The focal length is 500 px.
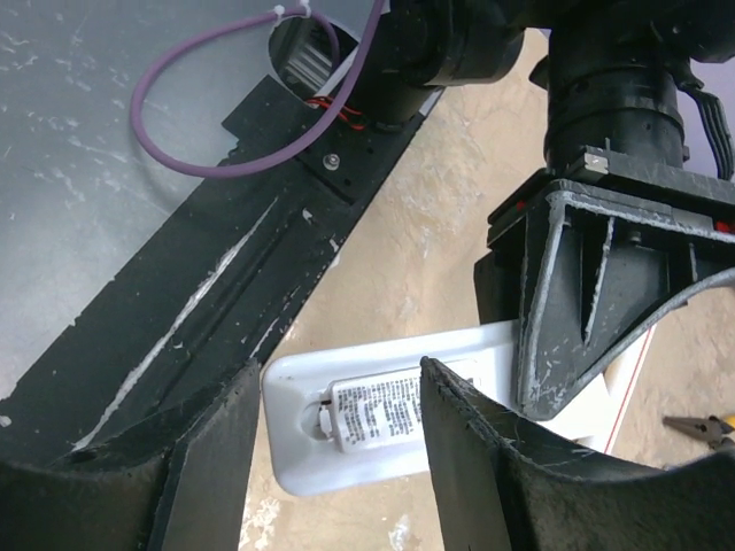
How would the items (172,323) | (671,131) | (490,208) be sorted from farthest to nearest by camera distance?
(490,208) → (172,323) → (671,131)

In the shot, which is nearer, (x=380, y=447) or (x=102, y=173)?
(x=380, y=447)

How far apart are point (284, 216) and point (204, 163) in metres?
0.067

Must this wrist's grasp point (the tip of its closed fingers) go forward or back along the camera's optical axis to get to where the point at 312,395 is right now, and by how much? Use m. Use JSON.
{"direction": "forward", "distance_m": 0.028}

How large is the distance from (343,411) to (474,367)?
5.0 cm

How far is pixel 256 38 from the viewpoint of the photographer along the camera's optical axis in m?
0.403

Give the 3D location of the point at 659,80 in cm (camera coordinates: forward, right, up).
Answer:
(22.3, 12.7, 8.5)

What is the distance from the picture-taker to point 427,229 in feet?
1.395

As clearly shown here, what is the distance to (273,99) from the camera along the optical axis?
1.289 feet

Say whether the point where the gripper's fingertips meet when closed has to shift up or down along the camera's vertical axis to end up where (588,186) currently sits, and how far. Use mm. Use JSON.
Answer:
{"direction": "up", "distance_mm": 61}

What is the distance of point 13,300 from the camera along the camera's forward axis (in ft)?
0.895

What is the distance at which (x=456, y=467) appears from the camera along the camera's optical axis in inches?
3.86

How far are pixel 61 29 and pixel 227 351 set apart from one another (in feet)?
0.816

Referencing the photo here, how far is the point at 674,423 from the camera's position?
487mm

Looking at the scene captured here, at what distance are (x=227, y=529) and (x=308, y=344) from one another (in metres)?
0.248

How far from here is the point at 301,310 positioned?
0.353 m

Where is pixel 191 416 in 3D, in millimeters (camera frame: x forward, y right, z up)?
(93, -33, -27)

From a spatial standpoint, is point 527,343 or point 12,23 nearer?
point 527,343

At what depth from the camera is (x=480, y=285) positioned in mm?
230

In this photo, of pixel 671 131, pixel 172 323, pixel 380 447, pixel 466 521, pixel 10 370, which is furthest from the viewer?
pixel 172 323

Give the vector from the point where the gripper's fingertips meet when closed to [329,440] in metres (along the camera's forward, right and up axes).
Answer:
(0.025, -0.005, -0.029)

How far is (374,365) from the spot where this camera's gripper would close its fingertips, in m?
0.034

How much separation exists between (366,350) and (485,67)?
226 millimetres

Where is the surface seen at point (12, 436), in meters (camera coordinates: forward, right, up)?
(0.255, -0.190, -0.086)

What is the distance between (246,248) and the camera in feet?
1.139

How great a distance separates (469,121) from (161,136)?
0.940 feet

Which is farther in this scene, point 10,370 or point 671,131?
point 10,370
